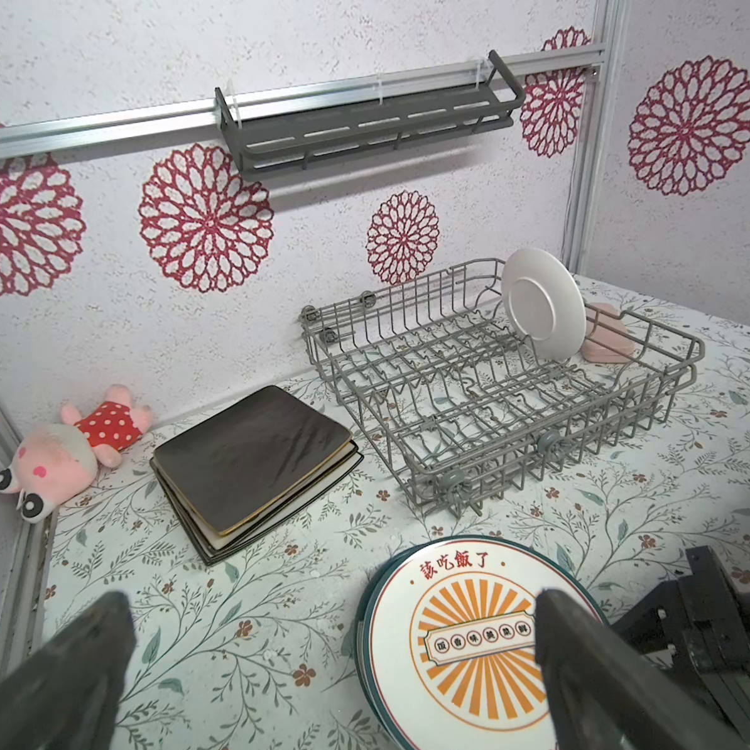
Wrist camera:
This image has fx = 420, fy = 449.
(1) What would the coordinates of the plush toy be in the camera's reference frame (x right, y down, z forward), in cm?
Solution: [-37.8, 11.7, 56.5]
